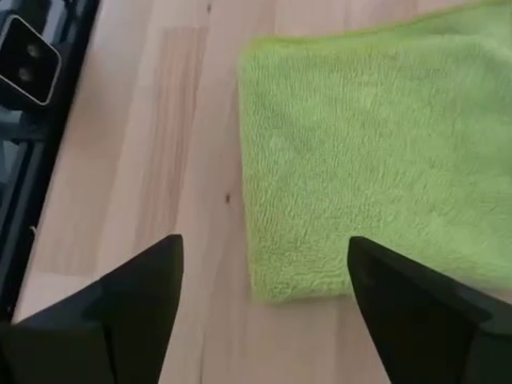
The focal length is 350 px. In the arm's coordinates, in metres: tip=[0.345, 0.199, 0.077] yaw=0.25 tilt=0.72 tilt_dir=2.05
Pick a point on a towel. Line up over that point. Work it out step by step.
Towel: pixel (390, 160)
Spot straight below the gripper: (291, 277)
Error right in the image ≈ 0.058 m
Error up in the image ≈ 0.064 m
Image right, in the arm's axes = (cos(yaw), sin(yaw)) = (cos(0.25), sin(0.25)) = (0.969, 0.247)
Image up, in the arm's axes = (-sin(yaw), cos(yaw)) = (-0.247, 0.969)
Move = error right * image right + error up * image up = 0.058 * (0.969, 0.247) + 0.064 * (-0.247, 0.969) = (0.040, 0.076) m
Target = tip + move = (0.345, 0.199) + (0.040, 0.076) = (0.385, 0.275) m
Distance to move = sqrt(0.040^2 + 0.076^2) = 0.086 m
Lined up to begin with (within 0.02 m)? 0.086 >= 0.02, so no
